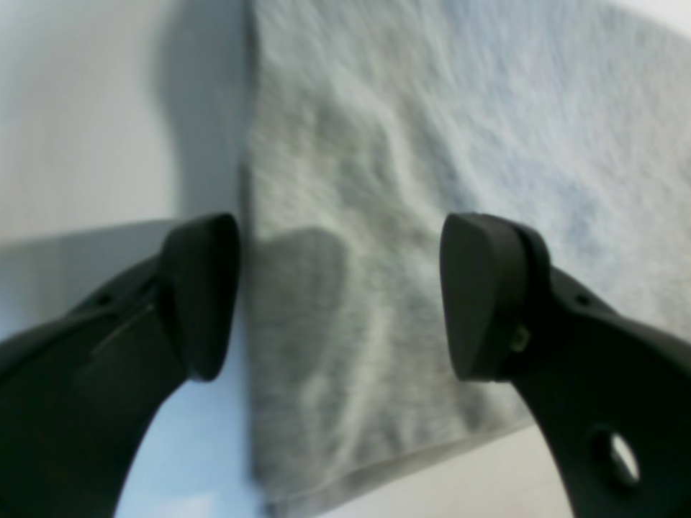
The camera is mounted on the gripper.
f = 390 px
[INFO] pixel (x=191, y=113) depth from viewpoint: 11.8 cm
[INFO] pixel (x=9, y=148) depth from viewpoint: 10.0 cm
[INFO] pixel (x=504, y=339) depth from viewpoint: 7.9 cm
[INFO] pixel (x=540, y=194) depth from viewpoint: 17.5 cm
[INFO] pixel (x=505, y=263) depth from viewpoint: 7.6 cm
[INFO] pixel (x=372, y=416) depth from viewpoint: 13.7 cm
